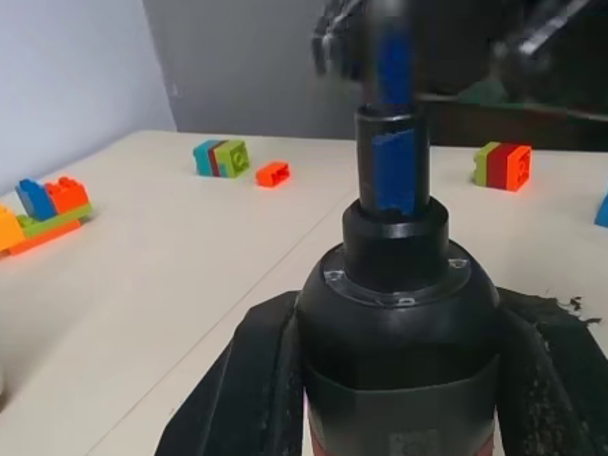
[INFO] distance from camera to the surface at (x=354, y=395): 77 mm
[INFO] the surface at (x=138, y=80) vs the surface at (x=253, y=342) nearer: the surface at (x=253, y=342)
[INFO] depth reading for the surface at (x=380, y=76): 67 mm
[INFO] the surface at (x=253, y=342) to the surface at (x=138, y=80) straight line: 805 mm
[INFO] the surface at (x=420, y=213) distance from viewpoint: 75 mm
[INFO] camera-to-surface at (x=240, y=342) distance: 77 mm
